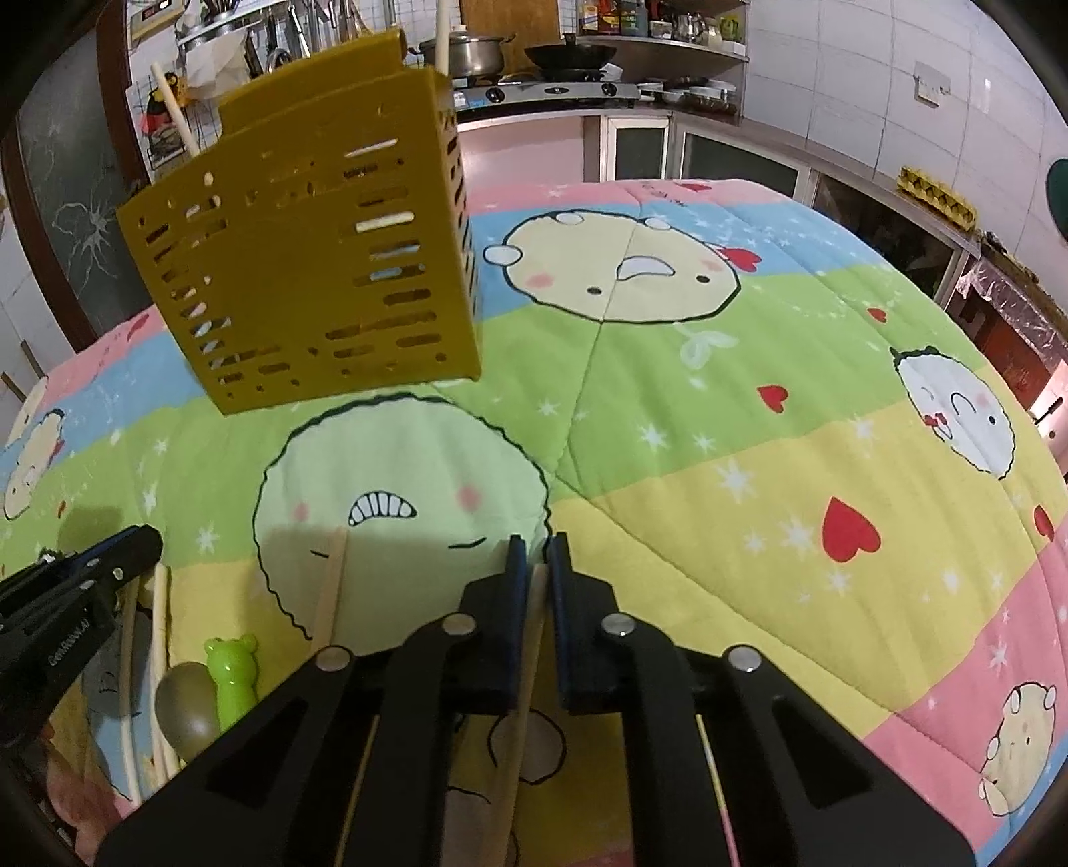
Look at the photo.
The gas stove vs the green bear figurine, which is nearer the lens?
Comparing how far the gas stove and the green bear figurine are from the camera, the nearer is the green bear figurine.

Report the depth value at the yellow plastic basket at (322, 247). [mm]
From the lens, the yellow plastic basket at (322, 247) is about 127 mm away.

